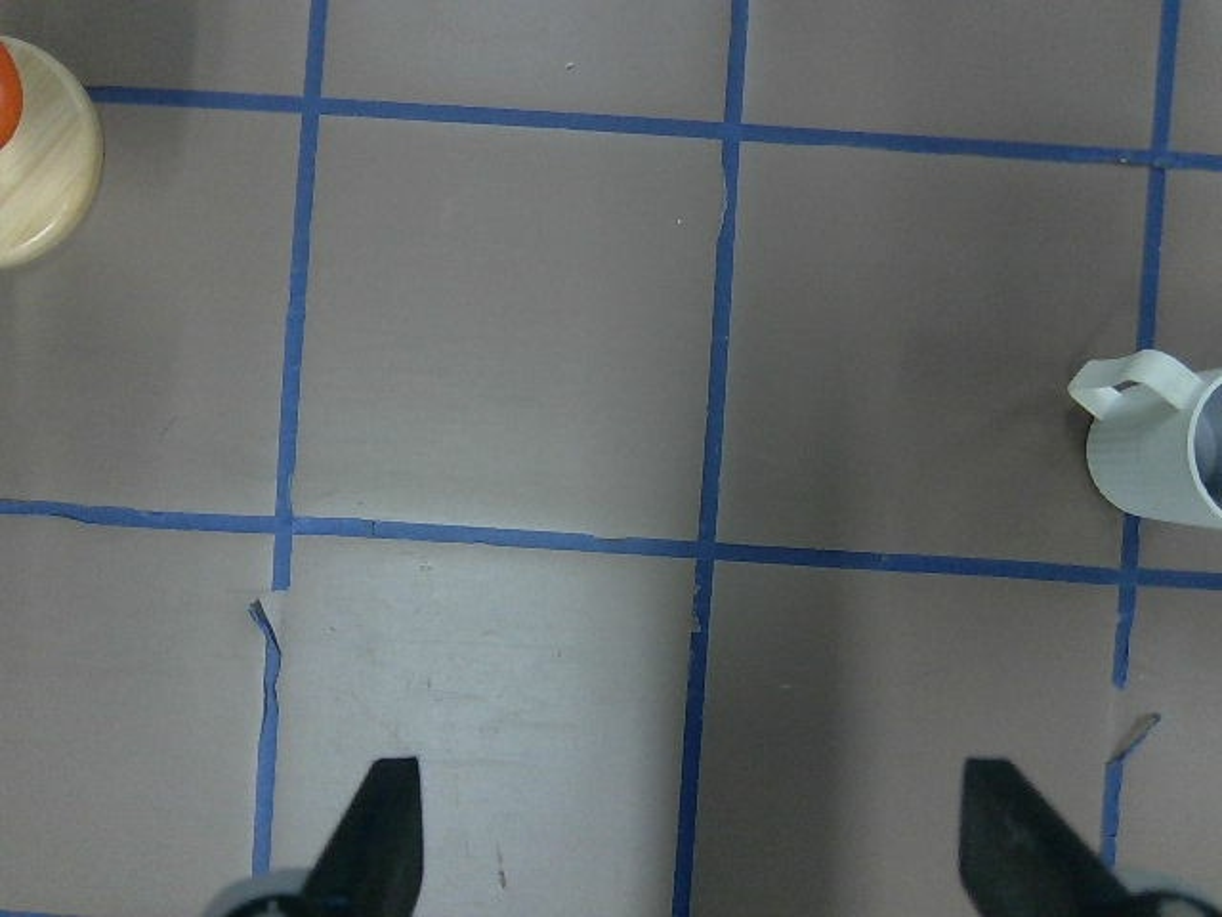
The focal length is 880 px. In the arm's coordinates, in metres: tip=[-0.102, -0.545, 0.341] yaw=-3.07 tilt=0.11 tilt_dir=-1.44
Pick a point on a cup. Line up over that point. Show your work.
Cup: pixel (1152, 444)
Spot straight below the gripper: (643, 566)
Error right in the image ~ 0.247 m
Error up in the image ~ 0.065 m
Image right, in the arm's axes = (cos(yaw), sin(yaw)) = (cos(-3.07), sin(-3.07)) = (-0.997, -0.072)
Image up, in the arm's axes = (-sin(yaw), cos(yaw)) = (0.072, -0.997)
Move = error right * image right + error up * image up = 0.247 * (-0.997, -0.072) + 0.065 * (0.072, -0.997) = (-0.242, -0.083) m
Target = tip + move = (-0.102, -0.545) + (-0.242, -0.083) = (-0.344, -0.628) m
Length of the move = sqrt((-0.242)**2 + (-0.083)**2) = 0.256 m
Lined up already (within 0.02 m)? 0.256 >= 0.02, so no
